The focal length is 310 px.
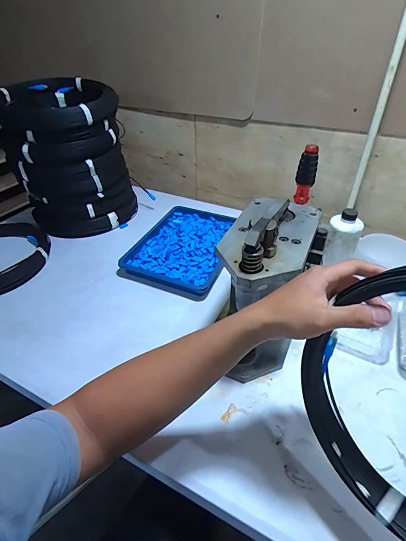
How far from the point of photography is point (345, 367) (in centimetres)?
56.3

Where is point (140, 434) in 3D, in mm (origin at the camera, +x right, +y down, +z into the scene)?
(-71, 185, 346)

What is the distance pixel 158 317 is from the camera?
2.168 feet

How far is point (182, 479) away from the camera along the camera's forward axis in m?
0.426

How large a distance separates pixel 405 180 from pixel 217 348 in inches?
31.79

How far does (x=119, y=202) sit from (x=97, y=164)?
11.6 centimetres

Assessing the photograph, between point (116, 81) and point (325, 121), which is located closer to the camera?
point (325, 121)

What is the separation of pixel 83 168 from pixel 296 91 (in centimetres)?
60.0

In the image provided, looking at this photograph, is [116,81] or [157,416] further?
[116,81]

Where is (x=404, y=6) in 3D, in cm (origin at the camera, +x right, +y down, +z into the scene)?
(40.9, -53.7, 62.3)

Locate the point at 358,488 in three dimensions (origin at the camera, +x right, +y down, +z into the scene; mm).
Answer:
(169, 237, 333)

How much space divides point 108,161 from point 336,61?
2.050ft

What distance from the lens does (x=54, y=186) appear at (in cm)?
78.1

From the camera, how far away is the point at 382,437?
469 millimetres

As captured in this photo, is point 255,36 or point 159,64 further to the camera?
point 159,64

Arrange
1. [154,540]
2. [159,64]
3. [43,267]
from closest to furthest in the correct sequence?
[154,540] → [43,267] → [159,64]

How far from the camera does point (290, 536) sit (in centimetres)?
38.0

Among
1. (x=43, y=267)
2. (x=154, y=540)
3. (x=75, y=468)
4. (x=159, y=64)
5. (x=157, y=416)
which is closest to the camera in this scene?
(x=75, y=468)

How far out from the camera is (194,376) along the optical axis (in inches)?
13.57

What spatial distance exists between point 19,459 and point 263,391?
14.92 inches

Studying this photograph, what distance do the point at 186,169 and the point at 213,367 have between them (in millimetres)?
925

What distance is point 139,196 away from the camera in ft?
3.362

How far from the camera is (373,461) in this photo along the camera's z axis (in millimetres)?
444
